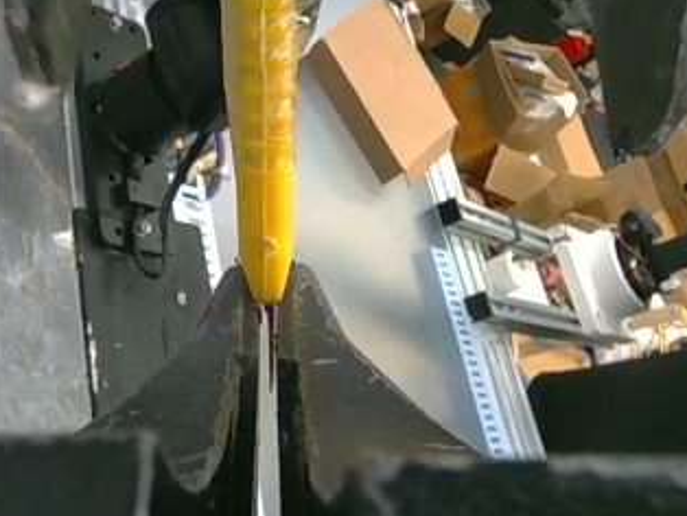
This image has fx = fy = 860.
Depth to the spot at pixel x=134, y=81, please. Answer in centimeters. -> ~55.8 cm.
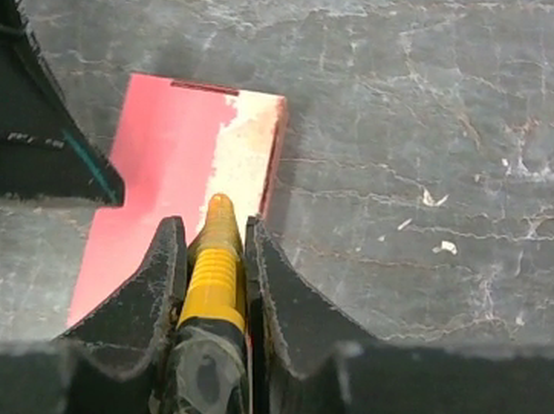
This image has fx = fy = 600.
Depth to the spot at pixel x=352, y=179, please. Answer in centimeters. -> ~30.7 cm.
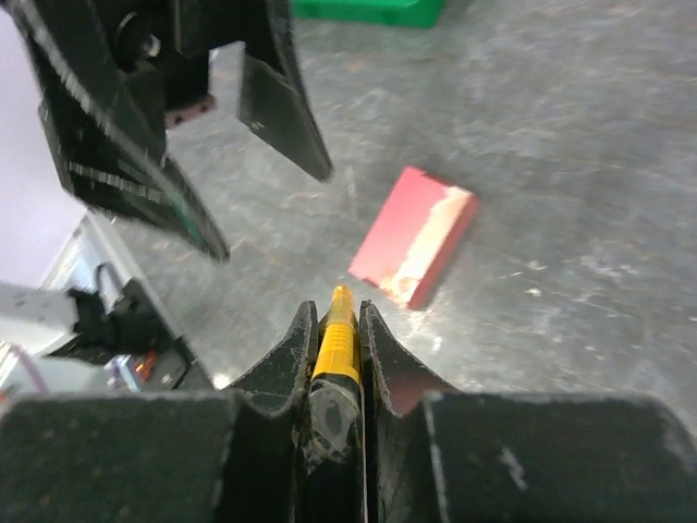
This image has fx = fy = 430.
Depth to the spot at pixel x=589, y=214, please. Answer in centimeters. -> ~37.8 cm.
